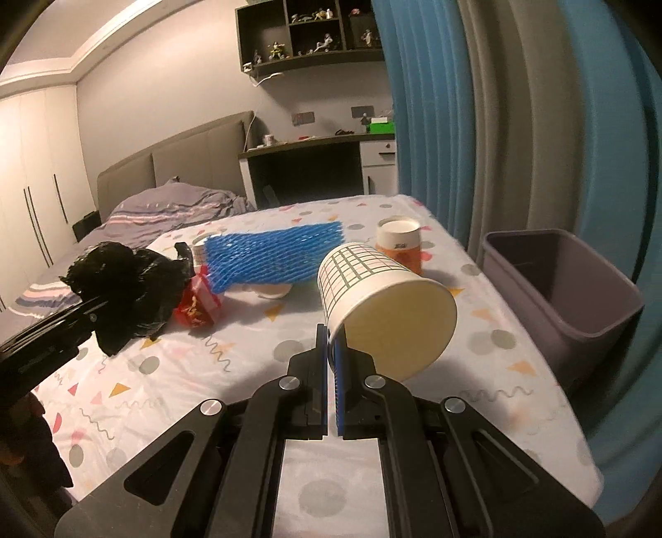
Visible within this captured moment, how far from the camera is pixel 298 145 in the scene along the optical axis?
1.354 meters

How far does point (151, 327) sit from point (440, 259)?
0.373m

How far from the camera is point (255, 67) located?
1267 millimetres

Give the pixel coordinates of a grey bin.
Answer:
(571, 286)

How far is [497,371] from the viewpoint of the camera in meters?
0.188

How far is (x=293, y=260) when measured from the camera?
11.35 inches

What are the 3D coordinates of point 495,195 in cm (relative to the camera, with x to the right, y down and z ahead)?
(35.6, -16.2, 45.3)

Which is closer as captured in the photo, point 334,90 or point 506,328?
point 506,328

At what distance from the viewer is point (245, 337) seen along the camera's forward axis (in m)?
0.275

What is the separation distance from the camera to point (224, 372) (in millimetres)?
231

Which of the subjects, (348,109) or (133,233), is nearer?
(133,233)

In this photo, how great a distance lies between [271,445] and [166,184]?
2.107 meters

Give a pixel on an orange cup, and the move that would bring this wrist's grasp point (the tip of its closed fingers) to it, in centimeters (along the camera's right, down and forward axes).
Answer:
[399, 244], offset (7.8, -6.6, 15.6)

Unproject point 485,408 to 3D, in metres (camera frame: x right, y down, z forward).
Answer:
(0.129, 0.114, 0.161)

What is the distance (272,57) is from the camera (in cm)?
132.9

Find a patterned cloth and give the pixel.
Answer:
[207,373]

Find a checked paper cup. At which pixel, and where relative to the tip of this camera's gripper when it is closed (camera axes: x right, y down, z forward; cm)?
(385,302), offset (2.5, -2.1, -1.0)

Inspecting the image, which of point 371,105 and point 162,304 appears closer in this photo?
point 162,304

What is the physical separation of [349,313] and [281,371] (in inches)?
5.89

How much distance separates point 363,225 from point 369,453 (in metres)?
0.436

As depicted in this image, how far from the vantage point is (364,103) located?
165.2 centimetres
